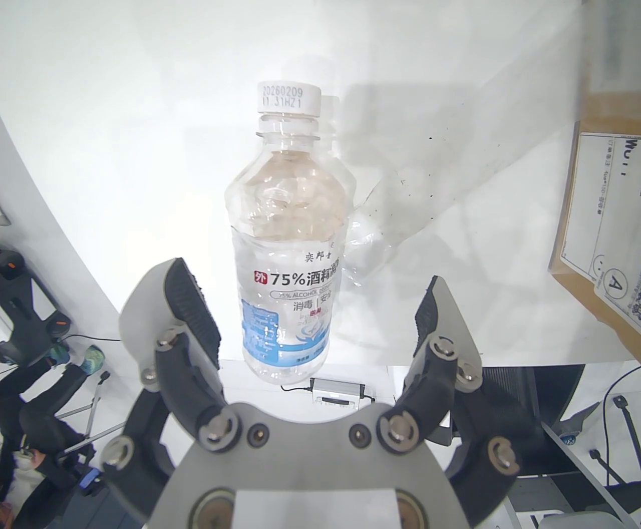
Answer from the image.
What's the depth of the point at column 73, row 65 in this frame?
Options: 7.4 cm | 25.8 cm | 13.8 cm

13.8 cm

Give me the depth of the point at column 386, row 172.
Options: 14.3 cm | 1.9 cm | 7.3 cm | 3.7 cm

14.3 cm

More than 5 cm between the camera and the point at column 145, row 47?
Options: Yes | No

Yes

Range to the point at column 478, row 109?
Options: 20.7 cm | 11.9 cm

11.9 cm

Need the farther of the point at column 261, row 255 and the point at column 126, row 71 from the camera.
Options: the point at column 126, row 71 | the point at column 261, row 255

the point at column 126, row 71

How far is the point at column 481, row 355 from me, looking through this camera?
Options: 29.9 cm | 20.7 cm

20.7 cm

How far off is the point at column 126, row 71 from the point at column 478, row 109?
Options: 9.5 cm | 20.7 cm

20.7 cm

